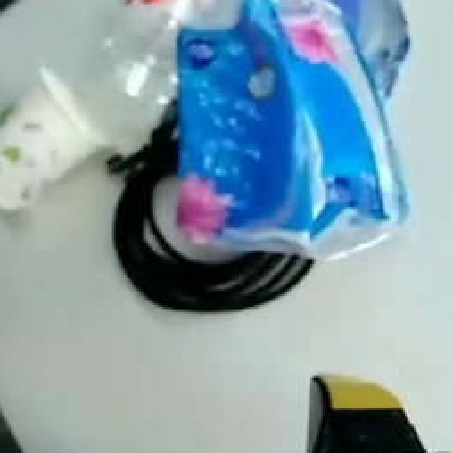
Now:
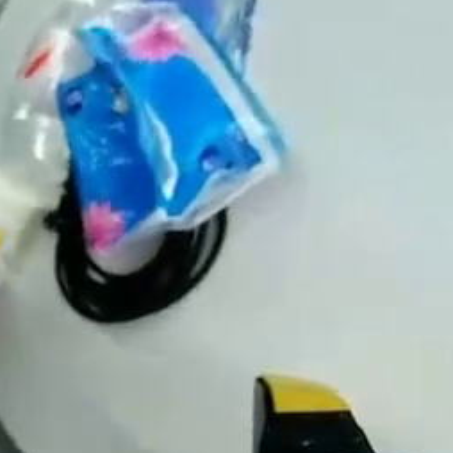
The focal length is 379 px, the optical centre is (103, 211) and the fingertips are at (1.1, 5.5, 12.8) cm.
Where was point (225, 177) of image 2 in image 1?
[354, 218]
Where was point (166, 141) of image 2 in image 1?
[318, 158]
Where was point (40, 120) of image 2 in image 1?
[145, 55]
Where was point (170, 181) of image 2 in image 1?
[318, 204]
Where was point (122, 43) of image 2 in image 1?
[281, 23]
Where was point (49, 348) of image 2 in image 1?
[71, 303]
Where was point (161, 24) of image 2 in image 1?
[318, 22]
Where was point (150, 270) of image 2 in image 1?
[231, 269]
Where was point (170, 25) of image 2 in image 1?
[326, 29]
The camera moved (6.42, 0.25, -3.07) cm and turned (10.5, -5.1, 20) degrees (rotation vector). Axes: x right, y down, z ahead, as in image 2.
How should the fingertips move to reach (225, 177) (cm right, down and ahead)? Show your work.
Match in image 1: (354, 218)
Lens distortion: too large to triangulate
Depth: about 15.3 cm
Right of the camera: about 5.1 cm
Down from the camera: about -1.4 cm
Offset = (right, down, depth) - fingertips = (5.1, -1.4, 15.3) - (1.1, 5.5, 12.8) = (4.0, -6.9, 2.5) cm
Between the fingers? no
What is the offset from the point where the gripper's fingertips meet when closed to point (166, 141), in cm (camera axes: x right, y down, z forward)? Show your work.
Match in image 1: (318, 158)
Lens distortion: too large to triangulate
Depth: about 16.4 cm
Right of the camera = (x - centre x) * depth / focal length = (166 - 103) * 16.4 / 379 = 2.7 cm
Down from the camera = (y - centre y) * depth / focal length = (141 - 211) * 16.4 / 379 = -3.0 cm
Offset = (right, down, depth) - fingertips = (2.7, -3.0, 16.4) - (1.1, 5.5, 12.8) = (1.6, -8.5, 3.6) cm
Between the fingers? no
